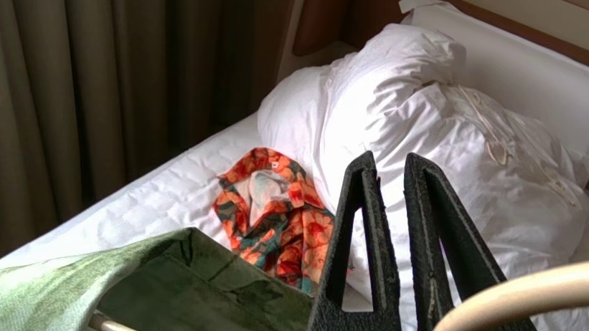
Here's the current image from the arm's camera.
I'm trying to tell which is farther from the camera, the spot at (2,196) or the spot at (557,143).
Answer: The farther one is the spot at (2,196).
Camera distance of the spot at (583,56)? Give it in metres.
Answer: It's about 1.20 m away.
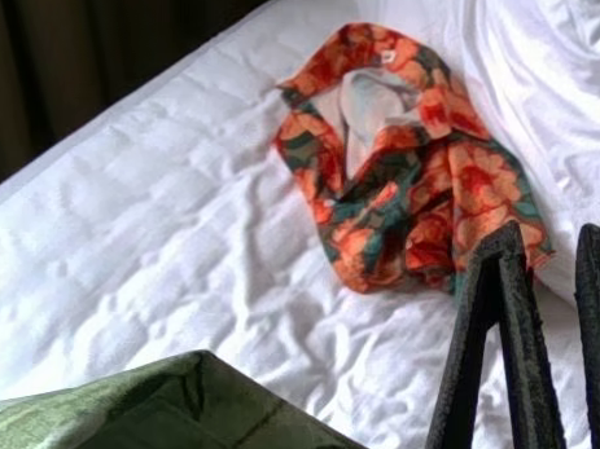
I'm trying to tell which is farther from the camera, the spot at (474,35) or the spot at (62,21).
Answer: The farther one is the spot at (62,21).
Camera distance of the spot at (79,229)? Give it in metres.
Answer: It's about 0.98 m away.
